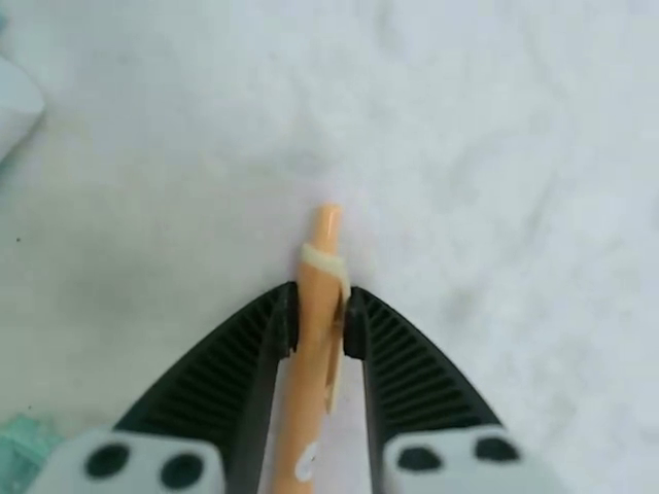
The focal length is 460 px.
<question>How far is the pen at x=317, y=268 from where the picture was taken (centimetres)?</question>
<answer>~12.7 cm</answer>
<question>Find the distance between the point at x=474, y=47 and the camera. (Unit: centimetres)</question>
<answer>~11.5 cm</answer>
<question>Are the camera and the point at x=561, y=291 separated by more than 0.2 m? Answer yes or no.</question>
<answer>No</answer>
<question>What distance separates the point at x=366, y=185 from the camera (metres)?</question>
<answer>~0.125 m</answer>
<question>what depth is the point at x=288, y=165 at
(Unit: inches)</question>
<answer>~4.9 in</answer>
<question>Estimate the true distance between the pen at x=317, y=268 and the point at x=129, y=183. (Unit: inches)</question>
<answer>~2.2 in</answer>
